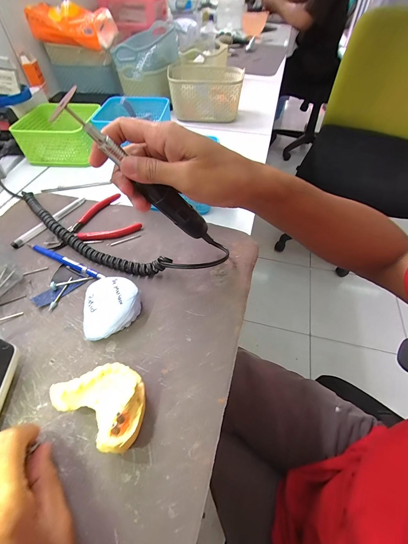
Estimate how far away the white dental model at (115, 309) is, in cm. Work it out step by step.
Edge pixels: (107, 276), (107, 337)
Physical span parallel to the image plane: about 6.5 cm
Span in pixels = 337 - 276 = 61 px
Focal length: about 250 px
Depth = focal length * physical span / span in pixels = 250 * 6.5 / 61 = 26.6 cm
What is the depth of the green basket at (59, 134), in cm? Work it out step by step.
Edge pixels: (12, 136), (88, 136)
Physical span parallel to the image plane: about 14.7 cm
Span in pixels = 88 - 12 = 76 px
Depth = focal length * physical span / span in pixels = 250 * 14.7 / 76 = 48.4 cm
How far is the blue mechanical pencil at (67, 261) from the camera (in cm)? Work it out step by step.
Edge pixels: (32, 246), (101, 278)
Physical span parallel to the image plane: about 9.8 cm
Span in pixels = sqrt((101 - 32)^2 + (278 - 246)^2) = 76 px
Depth = focal length * physical span / span in pixels = 250 * 9.8 / 76 = 32.2 cm
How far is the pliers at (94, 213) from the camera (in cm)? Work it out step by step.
Edge pixels: (69, 229), (142, 225)
Physical span parallel to the image plane: about 10.2 cm
Span in pixels = sqrt((142 - 69)^2 + (229 - 225)^2) = 73 px
Depth = focal length * physical span / span in pixels = 250 * 10.2 / 73 = 34.9 cm
